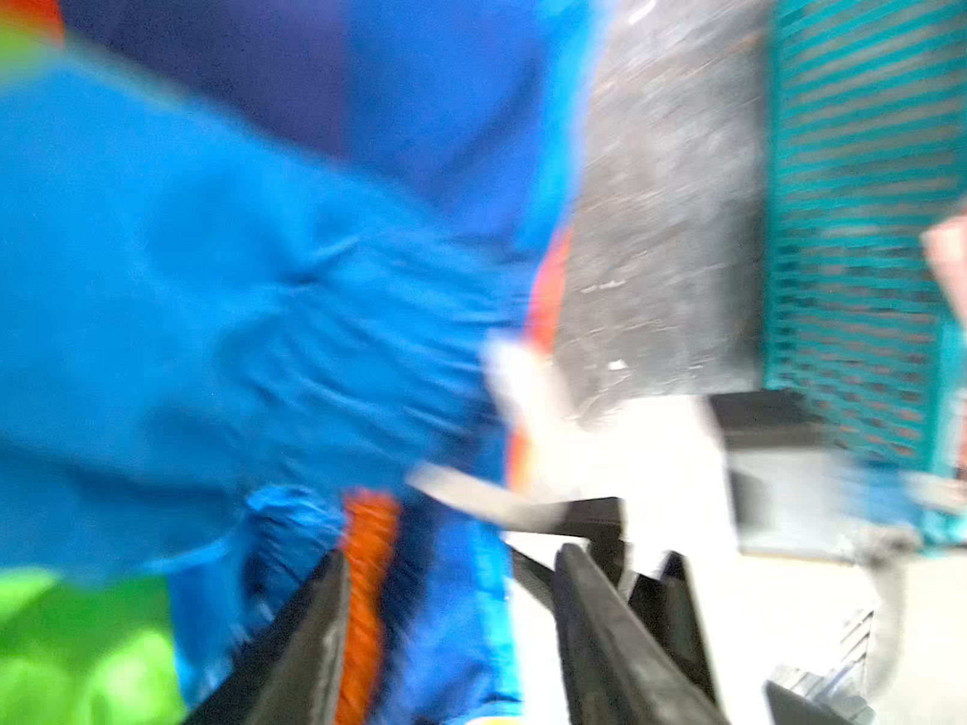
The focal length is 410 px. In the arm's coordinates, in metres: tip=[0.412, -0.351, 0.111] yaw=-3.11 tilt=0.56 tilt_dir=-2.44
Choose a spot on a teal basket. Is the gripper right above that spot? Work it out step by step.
Teal basket: pixel (890, 77)
Going straight down, the gripper lands at: (353, 446)
Offset right in the picture ≈ 0.252 m
Offset up in the picture ≈ 0.159 m
Picture right, in the arm's axes = (cos(yaw), sin(yaw)) = (cos(-3.11), sin(-3.11)) = (-1.000, -0.032)
Picture up, in the arm's axes = (-sin(yaw), cos(yaw)) = (0.032, -1.000)
Move = offset right × picture right + offset up × picture up = 0.252 × (-1.000, -0.032) + 0.159 × (0.032, -1.000) = (-0.247, -0.167) m
Goal = tip + move = (0.412, -0.351) + (-0.247, -0.167) = (0.165, -0.518) m
Distance to move = √((-0.247)² + (-0.167)²) = 0.298 m
Lined up (within 0.02 m)? 0.298 ≥ 0.02, so no
